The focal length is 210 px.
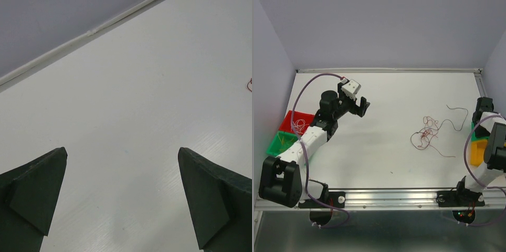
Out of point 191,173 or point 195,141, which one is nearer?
point 191,173

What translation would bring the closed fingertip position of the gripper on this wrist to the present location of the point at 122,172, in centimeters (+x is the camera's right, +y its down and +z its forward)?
(-0.4, 6.0, 19.9)

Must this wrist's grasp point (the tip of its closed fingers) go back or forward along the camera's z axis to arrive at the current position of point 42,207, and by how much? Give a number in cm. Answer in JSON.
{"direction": "back", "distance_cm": 3.8}

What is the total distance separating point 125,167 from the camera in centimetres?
35.2

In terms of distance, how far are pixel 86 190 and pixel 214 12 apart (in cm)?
52.8

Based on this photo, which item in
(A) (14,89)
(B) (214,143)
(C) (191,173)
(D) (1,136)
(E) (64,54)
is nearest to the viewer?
(C) (191,173)

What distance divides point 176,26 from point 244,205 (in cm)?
53.1

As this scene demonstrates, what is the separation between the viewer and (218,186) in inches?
3.31

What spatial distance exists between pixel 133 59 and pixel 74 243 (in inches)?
14.90

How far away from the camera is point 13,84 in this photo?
47.5 cm

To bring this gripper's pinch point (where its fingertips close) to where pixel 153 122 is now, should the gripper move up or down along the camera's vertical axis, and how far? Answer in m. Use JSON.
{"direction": "up", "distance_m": 0.026}

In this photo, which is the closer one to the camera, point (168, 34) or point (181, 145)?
point (181, 145)

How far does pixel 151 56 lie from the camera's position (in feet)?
1.54

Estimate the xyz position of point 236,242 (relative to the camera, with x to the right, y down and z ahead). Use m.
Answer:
(0.040, 0.042, 0.072)

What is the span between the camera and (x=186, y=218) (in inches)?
12.08

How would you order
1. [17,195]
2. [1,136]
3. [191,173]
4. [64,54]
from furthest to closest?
[64,54] → [1,136] → [191,173] → [17,195]

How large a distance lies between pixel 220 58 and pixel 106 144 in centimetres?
31.7

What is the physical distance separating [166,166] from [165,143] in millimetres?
42

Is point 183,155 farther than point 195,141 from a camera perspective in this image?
No

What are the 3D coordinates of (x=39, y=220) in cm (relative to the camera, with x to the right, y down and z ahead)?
(-4.5, 4.9, 10.6)

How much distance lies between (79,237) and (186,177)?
24.5 cm

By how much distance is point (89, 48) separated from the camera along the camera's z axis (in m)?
0.50

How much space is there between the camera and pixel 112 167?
1.159ft

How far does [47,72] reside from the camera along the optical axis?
1.543ft

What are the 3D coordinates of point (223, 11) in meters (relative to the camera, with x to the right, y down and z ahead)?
(0.251, -0.295, 0.524)

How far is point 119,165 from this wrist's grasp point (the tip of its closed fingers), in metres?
0.21

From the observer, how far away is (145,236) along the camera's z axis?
0.984ft
